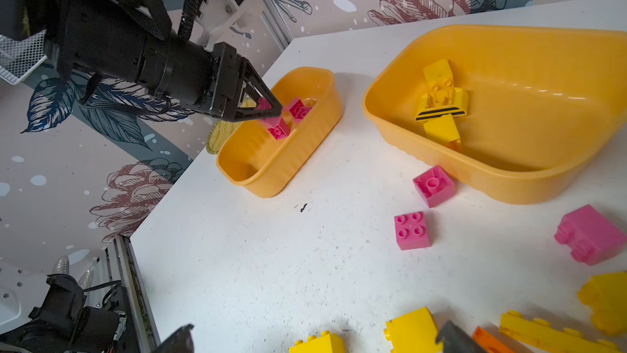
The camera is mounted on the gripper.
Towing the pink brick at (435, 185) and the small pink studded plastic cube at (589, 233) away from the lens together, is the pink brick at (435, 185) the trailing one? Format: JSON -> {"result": "no"}
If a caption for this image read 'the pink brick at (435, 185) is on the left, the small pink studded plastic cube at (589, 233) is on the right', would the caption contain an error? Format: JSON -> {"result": "no"}
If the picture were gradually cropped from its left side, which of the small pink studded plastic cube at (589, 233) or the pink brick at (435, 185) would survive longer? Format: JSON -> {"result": "the small pink studded plastic cube"}
